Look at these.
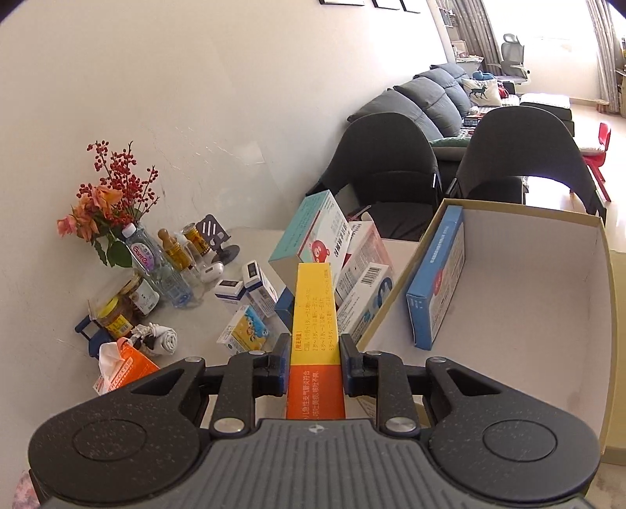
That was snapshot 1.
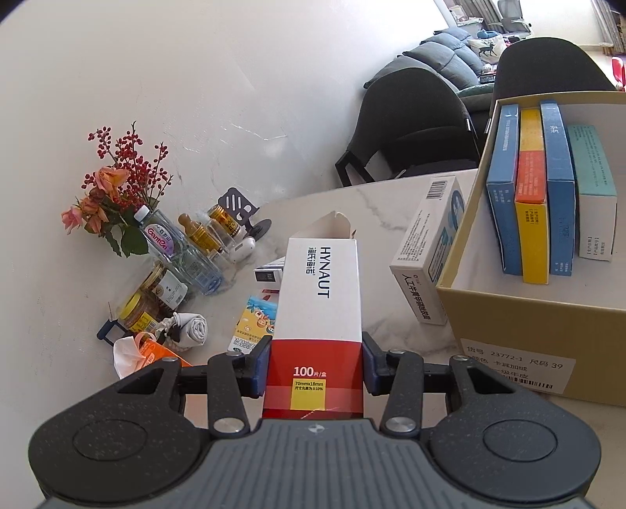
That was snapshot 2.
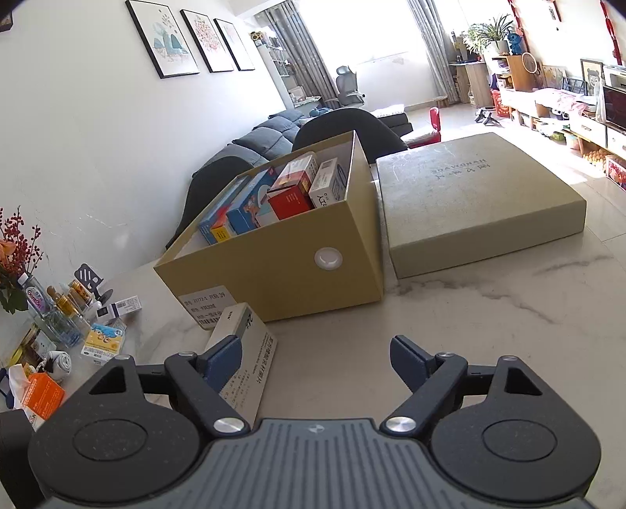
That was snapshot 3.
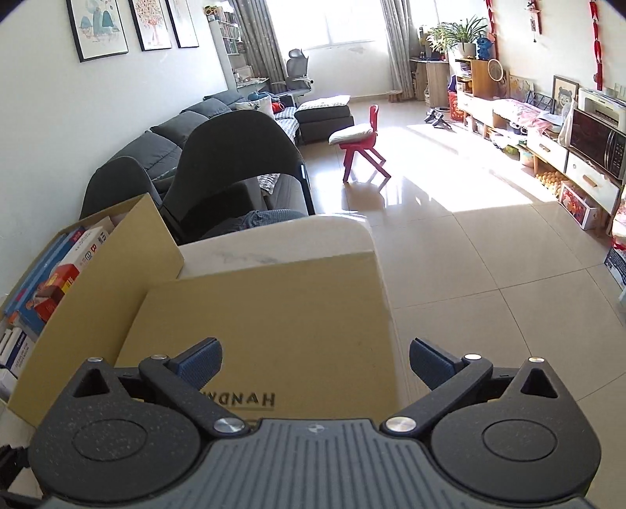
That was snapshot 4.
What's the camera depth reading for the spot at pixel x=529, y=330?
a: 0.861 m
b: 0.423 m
a
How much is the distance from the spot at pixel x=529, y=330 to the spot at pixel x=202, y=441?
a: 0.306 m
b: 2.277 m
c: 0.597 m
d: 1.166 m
d
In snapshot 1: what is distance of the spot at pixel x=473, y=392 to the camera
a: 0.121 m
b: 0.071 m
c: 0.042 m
b
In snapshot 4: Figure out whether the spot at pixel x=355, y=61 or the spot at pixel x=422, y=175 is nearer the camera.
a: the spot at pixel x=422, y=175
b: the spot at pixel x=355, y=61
a
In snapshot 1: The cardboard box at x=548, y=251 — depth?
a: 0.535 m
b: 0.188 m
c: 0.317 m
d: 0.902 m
c
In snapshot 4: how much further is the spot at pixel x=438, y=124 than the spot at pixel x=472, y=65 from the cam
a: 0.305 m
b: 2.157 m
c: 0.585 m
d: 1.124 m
c
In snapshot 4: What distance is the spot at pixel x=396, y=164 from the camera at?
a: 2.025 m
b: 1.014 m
a
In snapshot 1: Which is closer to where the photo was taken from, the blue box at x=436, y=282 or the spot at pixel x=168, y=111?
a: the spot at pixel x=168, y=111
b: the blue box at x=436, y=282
b
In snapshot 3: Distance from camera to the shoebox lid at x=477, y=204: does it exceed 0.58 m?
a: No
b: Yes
a
